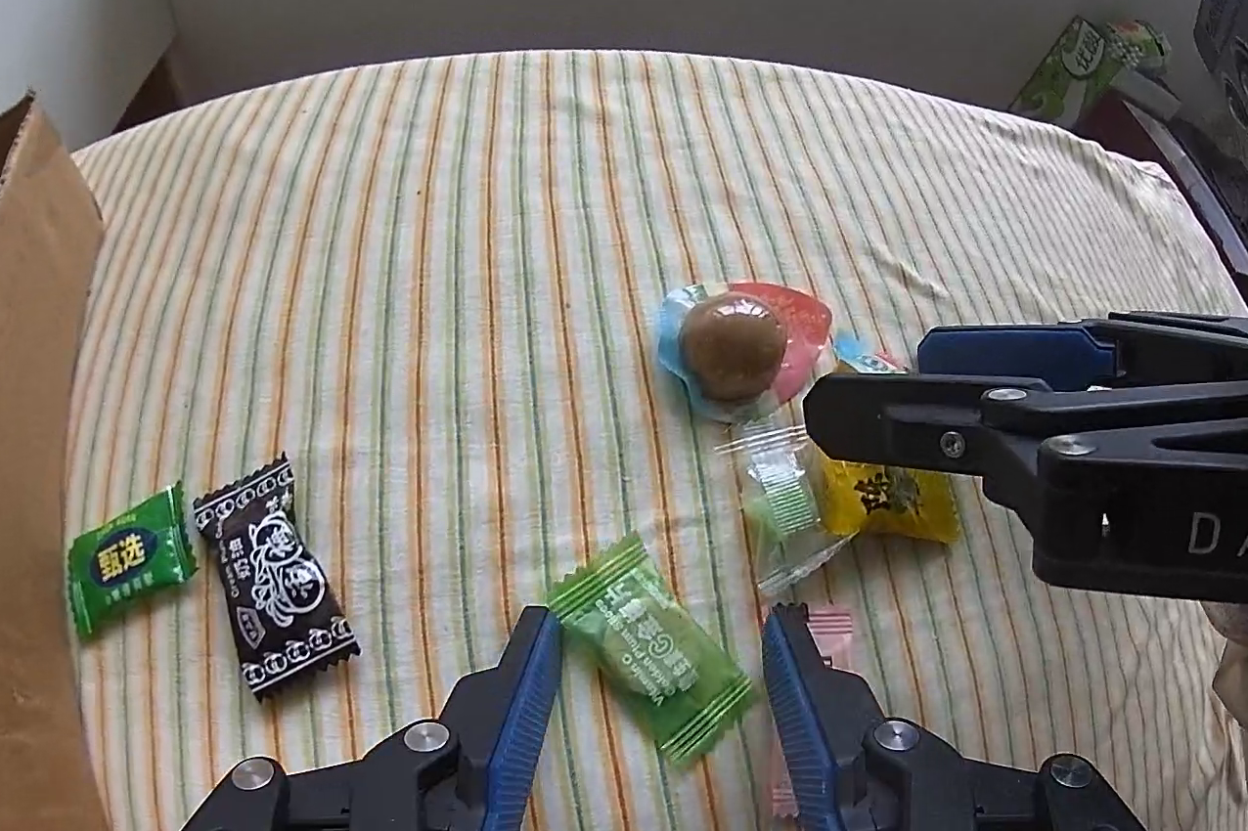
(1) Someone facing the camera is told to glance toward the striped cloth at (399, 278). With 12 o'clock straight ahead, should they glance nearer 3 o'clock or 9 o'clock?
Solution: 3 o'clock
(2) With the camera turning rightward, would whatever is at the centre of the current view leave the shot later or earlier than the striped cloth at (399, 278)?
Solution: later
